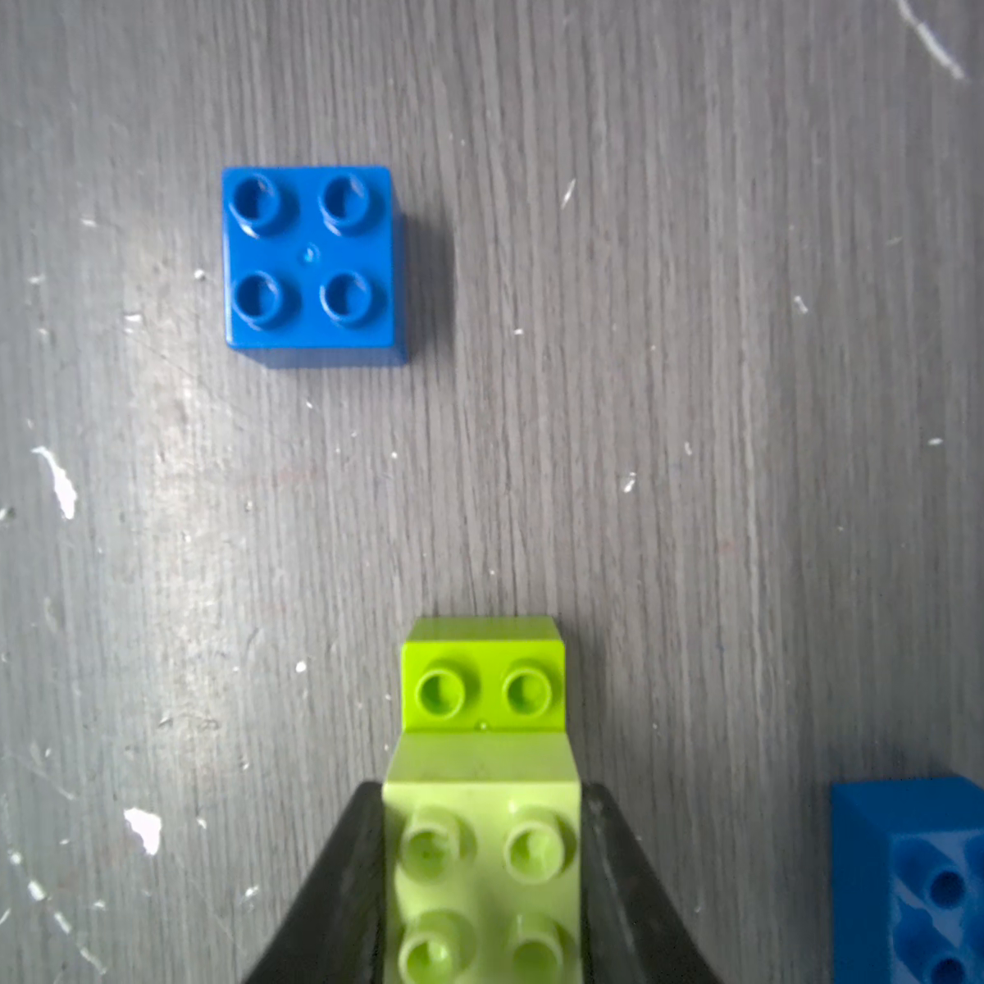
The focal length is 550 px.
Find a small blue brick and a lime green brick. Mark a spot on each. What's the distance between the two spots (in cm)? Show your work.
Small blue brick: at (315, 230), depth ≈ 10.3 cm
Lime green brick: at (479, 667), depth ≈ 10.4 cm
Difference across the image ≈ 8.2 cm
Depth difference = 10.4 − 10.3 = 0.1 cm
Straight-line distance = √(difference across the image² + depth difference²) = √(8.2² + 0.1²) = 8.2 cm
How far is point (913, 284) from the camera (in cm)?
12.3
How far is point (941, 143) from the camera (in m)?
0.122
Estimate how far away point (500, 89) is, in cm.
12.1
